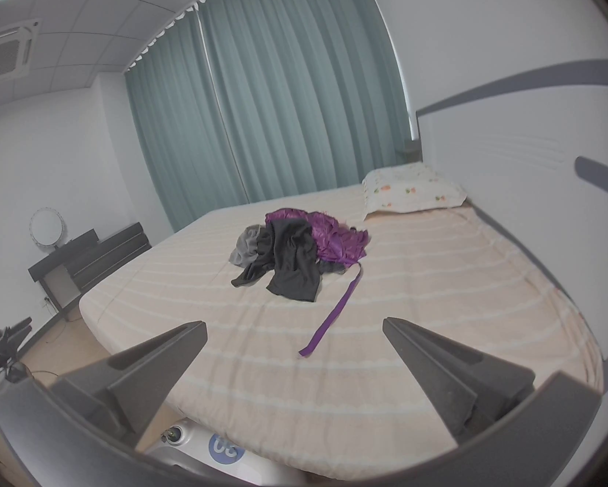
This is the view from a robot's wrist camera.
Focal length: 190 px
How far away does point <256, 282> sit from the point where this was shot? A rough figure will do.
0.57 meters

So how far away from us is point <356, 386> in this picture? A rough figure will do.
0.26 meters

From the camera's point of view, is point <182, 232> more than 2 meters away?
no

